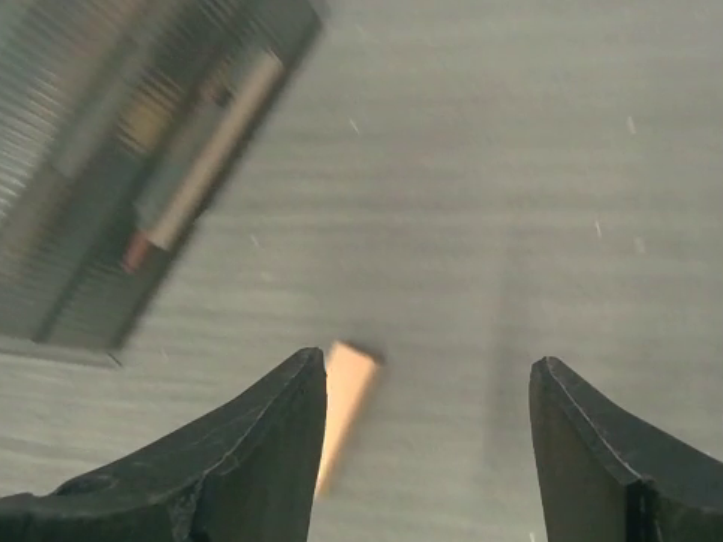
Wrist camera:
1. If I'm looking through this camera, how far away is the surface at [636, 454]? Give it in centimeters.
Depth: 8.2 cm.
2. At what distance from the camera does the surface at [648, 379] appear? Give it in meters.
It's 0.287 m away.
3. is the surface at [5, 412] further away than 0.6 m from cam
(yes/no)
no
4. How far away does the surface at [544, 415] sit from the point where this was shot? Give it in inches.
4.8 in or so.
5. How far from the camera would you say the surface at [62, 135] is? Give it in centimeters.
That's 31.1 cm.
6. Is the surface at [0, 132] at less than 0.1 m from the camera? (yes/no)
no
